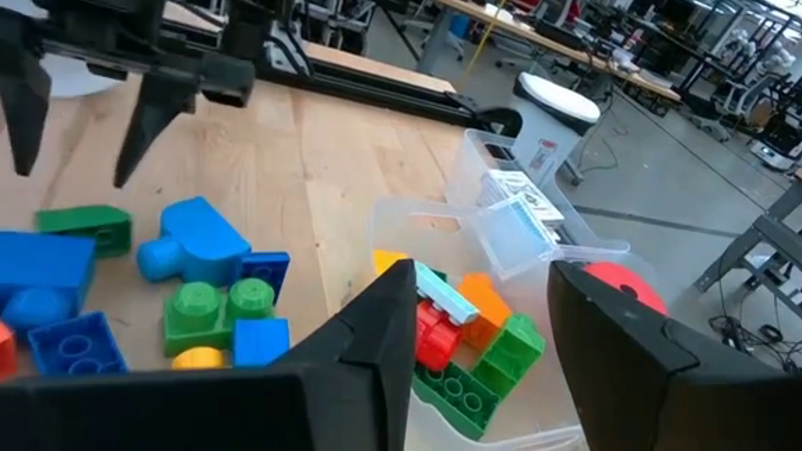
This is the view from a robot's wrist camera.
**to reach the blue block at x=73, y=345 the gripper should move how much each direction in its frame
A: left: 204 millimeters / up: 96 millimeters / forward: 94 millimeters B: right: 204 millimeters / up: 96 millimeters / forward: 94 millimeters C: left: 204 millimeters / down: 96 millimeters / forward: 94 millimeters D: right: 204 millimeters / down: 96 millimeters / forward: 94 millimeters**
C

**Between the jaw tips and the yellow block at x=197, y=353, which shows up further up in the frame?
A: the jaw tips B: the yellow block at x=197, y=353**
A

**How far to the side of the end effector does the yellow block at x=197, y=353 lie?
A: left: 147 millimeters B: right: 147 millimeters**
A

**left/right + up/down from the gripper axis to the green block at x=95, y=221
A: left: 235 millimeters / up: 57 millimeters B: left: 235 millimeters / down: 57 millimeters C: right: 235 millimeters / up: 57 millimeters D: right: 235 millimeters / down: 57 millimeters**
B

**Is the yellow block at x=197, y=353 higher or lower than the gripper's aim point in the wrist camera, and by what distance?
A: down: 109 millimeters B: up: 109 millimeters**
A

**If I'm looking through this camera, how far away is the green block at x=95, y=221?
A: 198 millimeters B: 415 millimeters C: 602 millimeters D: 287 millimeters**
D

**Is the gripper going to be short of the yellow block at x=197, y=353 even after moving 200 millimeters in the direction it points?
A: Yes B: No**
B

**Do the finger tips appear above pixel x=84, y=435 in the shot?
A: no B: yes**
B

